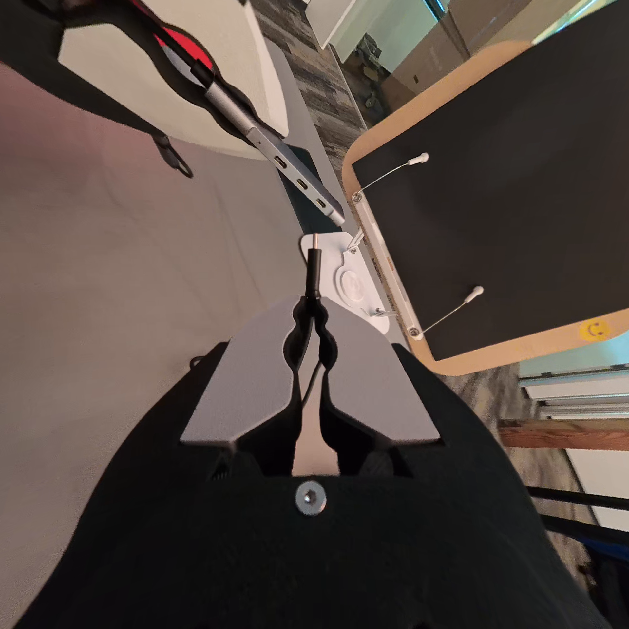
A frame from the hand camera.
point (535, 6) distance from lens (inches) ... 76.5
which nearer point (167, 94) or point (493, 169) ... point (167, 94)
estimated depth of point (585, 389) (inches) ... 121.3
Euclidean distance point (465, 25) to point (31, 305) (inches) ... 133.0
